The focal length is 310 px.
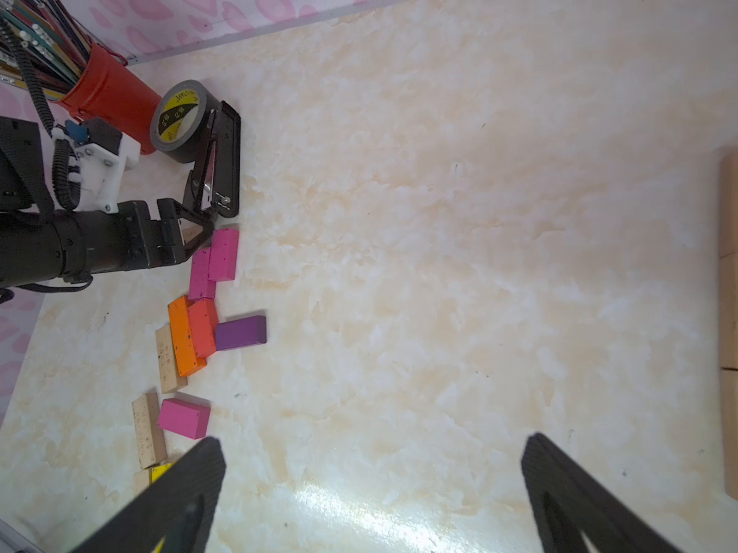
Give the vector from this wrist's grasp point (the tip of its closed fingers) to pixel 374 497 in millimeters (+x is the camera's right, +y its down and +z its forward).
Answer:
(5, 134, 182)

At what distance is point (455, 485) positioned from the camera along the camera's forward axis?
258 millimetres

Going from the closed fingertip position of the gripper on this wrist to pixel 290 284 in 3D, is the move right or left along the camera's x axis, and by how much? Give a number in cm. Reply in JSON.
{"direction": "left", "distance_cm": 8.9}

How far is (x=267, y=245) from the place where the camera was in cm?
37.7

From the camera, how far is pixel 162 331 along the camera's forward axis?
0.385 meters

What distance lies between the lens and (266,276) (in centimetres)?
36.7

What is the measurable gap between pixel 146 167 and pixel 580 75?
1.928ft

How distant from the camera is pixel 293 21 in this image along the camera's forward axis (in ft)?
1.512

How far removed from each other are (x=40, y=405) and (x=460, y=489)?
1.957 ft

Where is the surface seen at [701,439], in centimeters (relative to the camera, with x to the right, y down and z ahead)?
(23.1, 10.6, 21.6)

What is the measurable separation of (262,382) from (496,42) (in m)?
0.425

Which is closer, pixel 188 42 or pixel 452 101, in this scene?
pixel 452 101

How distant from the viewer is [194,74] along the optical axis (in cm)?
50.0

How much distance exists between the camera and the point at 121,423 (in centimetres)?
39.5

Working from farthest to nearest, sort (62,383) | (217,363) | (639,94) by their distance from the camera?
(62,383) > (217,363) > (639,94)

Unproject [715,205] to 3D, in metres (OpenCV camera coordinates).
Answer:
(0.267, -0.051, 0.241)

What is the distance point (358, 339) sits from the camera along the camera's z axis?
1.028 ft

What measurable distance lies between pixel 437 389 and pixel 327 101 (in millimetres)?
343

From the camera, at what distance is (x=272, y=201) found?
389 millimetres

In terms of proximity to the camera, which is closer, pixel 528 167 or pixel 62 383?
pixel 528 167

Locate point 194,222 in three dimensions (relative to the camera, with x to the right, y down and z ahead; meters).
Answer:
(-0.217, -0.062, 0.383)

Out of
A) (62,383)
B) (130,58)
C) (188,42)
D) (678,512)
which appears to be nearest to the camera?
(678,512)

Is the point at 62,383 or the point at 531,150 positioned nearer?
the point at 531,150

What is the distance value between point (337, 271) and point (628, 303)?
0.844 ft

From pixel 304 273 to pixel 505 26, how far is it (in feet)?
1.084

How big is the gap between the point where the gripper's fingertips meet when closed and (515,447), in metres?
0.210

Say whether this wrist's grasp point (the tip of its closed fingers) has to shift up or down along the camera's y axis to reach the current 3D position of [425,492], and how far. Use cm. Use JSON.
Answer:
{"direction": "down", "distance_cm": 12.1}
